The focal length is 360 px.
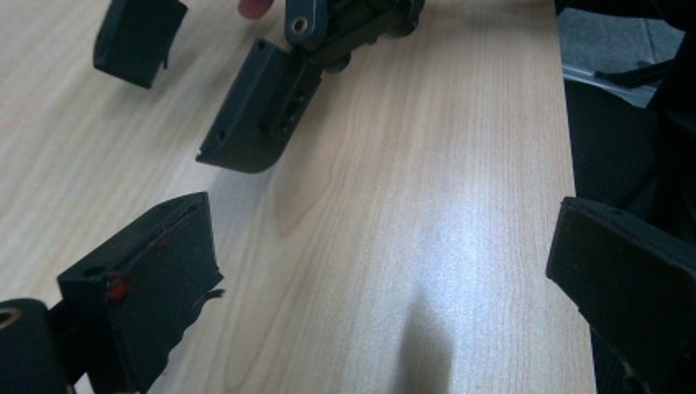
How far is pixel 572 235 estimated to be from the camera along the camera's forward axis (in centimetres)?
8.6

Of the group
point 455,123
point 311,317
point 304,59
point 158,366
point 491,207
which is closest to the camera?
point 158,366

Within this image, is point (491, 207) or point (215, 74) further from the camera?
point (215, 74)

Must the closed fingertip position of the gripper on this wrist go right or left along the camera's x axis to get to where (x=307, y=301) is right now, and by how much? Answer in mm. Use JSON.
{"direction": "left", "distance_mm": 25}

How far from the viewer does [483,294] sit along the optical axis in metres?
0.141

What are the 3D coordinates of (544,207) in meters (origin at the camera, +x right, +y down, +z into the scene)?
(0.091, 0.005, 0.164)

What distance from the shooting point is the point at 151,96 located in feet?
0.578

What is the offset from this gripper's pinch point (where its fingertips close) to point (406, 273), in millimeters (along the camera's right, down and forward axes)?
(14, 23, 29)

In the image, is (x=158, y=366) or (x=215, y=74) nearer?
(x=158, y=366)

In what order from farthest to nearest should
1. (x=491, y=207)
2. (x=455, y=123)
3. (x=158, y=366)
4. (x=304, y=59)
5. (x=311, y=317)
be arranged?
(x=455, y=123) > (x=491, y=207) > (x=311, y=317) > (x=304, y=59) > (x=158, y=366)

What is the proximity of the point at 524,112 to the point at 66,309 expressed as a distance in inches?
8.17

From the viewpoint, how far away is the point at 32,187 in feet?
0.481

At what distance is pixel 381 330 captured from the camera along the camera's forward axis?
0.431 ft

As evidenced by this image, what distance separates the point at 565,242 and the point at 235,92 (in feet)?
0.323

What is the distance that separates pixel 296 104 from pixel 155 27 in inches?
3.61

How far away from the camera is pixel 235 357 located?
4.82 inches

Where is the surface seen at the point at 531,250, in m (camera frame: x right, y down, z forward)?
(0.079, 0.023, 0.153)

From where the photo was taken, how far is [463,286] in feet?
0.467

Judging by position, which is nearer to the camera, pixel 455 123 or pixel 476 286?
pixel 476 286

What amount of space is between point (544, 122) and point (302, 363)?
0.560 ft

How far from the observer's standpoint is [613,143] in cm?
23.0

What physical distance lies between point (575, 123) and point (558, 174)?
0.284 ft

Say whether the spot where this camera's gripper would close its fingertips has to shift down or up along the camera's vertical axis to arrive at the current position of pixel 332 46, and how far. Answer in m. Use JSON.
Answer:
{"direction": "up", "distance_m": 0.054}

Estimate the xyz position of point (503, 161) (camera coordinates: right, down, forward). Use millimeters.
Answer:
(77, -18, 176)

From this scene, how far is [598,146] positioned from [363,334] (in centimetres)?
20.1

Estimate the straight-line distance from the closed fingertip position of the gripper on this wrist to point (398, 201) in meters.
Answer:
0.048

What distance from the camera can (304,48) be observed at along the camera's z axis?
0.107 metres
